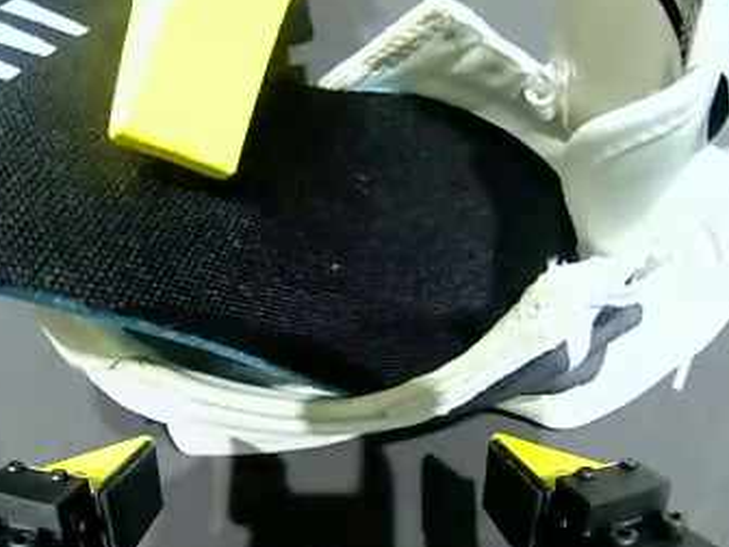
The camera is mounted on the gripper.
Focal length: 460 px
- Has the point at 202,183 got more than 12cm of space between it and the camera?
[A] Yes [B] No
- B
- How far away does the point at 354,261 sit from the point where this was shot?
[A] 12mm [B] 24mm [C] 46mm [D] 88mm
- D
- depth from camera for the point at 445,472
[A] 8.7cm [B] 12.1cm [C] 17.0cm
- C
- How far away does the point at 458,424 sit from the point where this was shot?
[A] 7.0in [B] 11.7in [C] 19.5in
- A
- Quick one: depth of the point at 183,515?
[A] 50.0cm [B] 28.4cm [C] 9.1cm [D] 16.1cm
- D
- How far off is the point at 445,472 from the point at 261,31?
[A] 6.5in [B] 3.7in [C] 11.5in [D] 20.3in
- A
